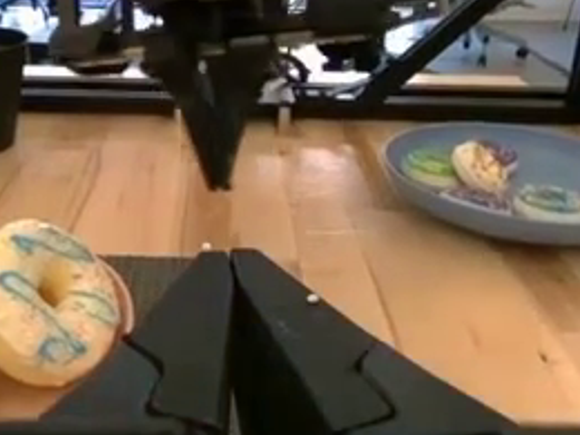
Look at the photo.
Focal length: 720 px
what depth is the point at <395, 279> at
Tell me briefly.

47.5 centimetres, roughly.

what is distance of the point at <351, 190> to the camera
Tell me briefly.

Estimated at 59.7 centimetres.

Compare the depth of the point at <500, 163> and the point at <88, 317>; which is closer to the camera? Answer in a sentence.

The point at <88, 317> is nearer.

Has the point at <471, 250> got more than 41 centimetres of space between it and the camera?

yes

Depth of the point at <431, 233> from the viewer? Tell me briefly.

Close to 53.8 centimetres.

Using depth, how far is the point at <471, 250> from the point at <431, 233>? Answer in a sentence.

That's roughly 3.0 centimetres.

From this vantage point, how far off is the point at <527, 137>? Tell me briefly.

Close to 67.6 centimetres.

